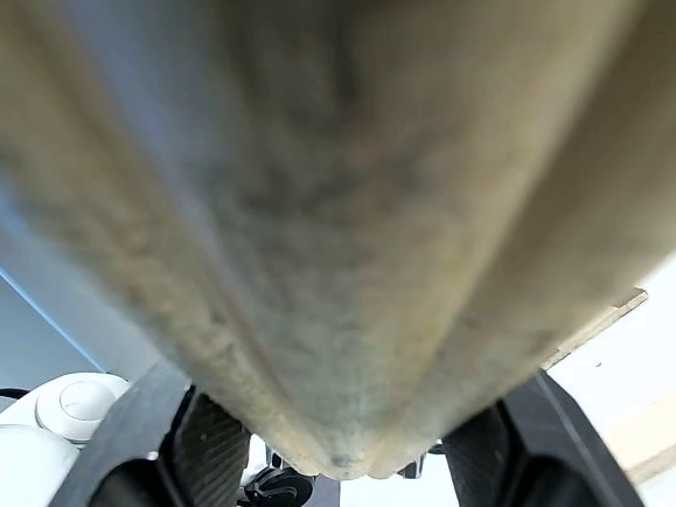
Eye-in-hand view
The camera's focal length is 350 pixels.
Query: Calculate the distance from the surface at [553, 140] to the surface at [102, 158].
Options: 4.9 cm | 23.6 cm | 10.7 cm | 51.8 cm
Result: 4.9 cm
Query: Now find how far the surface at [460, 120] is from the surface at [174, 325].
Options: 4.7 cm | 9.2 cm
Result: 4.7 cm
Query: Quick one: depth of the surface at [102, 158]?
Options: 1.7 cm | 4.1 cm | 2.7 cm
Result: 4.1 cm
